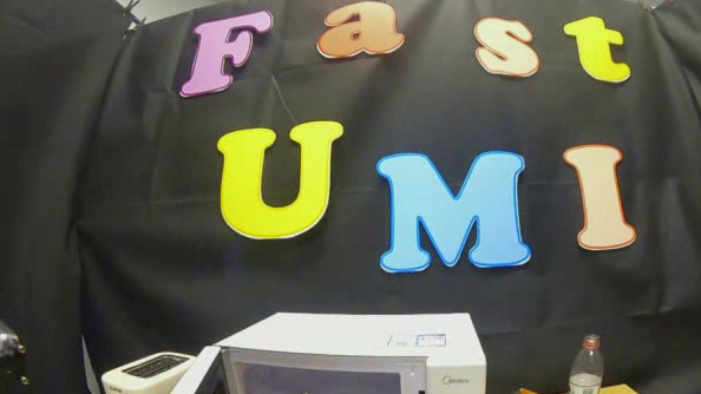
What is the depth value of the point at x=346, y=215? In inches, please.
Looks like 32.8 inches.
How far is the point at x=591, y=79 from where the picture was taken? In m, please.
It's about 0.838 metres away.
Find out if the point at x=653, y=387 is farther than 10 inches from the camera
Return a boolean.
true
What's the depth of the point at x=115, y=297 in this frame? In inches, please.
Looks like 34.3 inches.
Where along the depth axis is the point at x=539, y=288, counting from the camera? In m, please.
It's about 0.741 metres away.
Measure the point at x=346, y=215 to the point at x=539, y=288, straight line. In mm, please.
My estimate is 476 millimetres.
